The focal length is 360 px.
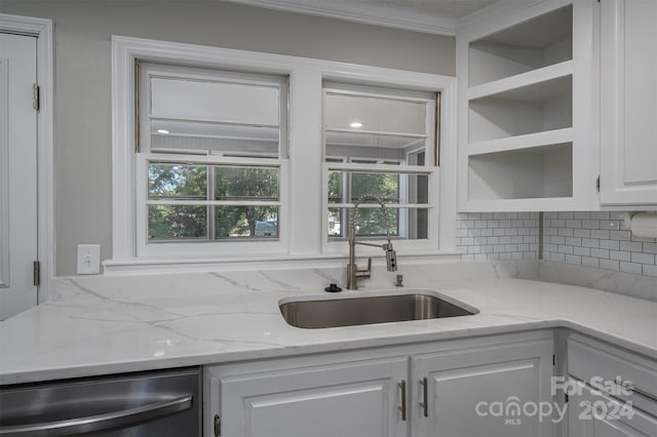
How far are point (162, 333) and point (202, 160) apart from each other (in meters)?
0.86

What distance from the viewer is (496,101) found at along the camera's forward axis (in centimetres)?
201

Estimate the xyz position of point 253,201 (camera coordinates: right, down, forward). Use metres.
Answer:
(-0.38, -0.08, 1.79)

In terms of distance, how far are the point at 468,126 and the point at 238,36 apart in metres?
1.28

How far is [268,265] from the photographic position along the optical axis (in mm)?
1737

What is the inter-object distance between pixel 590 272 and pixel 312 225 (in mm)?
1473

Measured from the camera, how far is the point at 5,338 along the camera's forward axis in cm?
108

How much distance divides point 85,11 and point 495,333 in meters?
2.08

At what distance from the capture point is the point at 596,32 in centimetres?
146

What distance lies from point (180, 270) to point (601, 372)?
5.48ft

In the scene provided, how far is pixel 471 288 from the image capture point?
1802mm

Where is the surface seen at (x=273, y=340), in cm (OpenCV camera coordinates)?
(-17, 37, 109)

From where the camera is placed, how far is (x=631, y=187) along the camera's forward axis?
1.36 meters

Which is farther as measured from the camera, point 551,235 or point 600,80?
point 551,235

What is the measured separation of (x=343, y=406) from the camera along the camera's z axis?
1126mm

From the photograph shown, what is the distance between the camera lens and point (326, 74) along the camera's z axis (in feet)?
5.90

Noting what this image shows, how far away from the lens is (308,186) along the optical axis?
1791mm

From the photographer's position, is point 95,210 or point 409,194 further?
point 409,194

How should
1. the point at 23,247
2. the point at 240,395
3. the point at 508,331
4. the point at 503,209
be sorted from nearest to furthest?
1. the point at 240,395
2. the point at 508,331
3. the point at 23,247
4. the point at 503,209

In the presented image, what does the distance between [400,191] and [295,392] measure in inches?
50.3

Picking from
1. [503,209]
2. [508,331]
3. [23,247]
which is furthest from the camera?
[503,209]

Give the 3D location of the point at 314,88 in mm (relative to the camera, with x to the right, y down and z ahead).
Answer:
(-69, -648, 1780)
